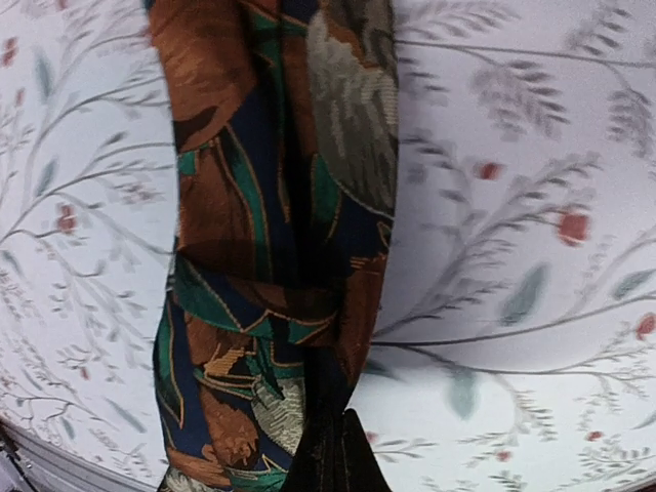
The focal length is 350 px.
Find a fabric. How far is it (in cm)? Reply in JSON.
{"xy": [283, 84], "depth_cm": 8.3}
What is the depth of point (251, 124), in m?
0.081
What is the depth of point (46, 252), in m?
0.130
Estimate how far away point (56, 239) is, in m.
0.126
